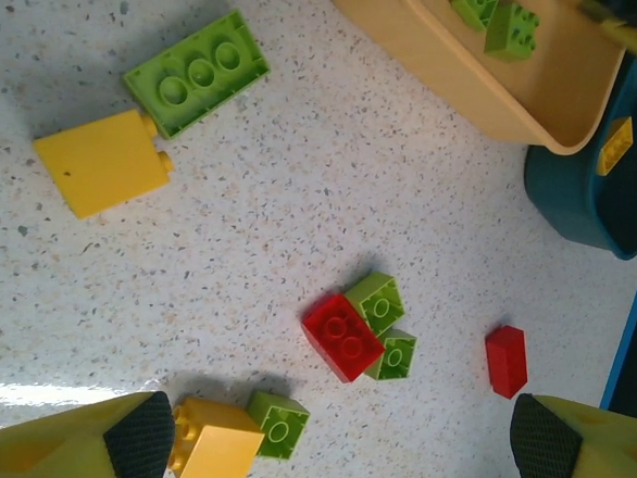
Camera-relative depth: does the yellow brick near (102, 163) move closer or farther to get to the small green brick near (278, 423)?

farther

Which way, up or down in the image, would the yellow-orange brick near (214, 440) have to slide to end up at the dark teal bowl near (581, 196)?

up

Should the long green brick near (197, 74) be slid right or left to be centred horizontally, assuming the camera doesn't move?

right

For the red brick near (342, 338) to reach the location of the small green brick near (278, 423), what distances along the camera's left/right, up/down and forward/back are needed? Report lengths in cm. Use signs: + is left and up and forward.

3.8, -4.7, -1.8

